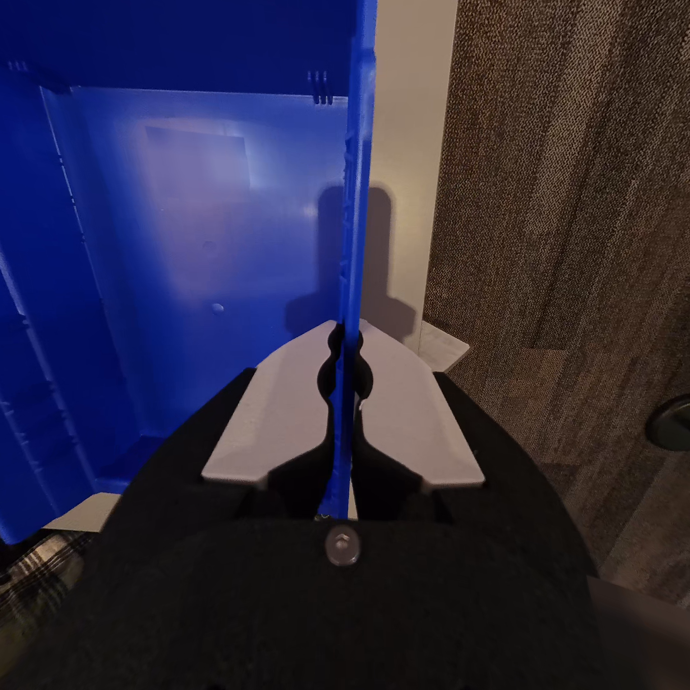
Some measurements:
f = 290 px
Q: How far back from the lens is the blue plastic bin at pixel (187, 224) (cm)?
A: The camera is separated from the blue plastic bin at pixel (187, 224) by 19.5 cm.
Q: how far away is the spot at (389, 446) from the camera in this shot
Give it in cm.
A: Relative to the camera, the spot at (389, 446) sits at a depth of 7.0 cm.
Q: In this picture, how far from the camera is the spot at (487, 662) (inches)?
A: The spot at (487, 662) sits 1.5 in from the camera.
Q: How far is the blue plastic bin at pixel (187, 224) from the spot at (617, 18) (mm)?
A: From the blue plastic bin at pixel (187, 224) to the spot at (617, 18) it is 1087 mm.
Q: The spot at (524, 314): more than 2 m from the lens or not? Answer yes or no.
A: no
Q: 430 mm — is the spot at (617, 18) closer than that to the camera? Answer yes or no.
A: no
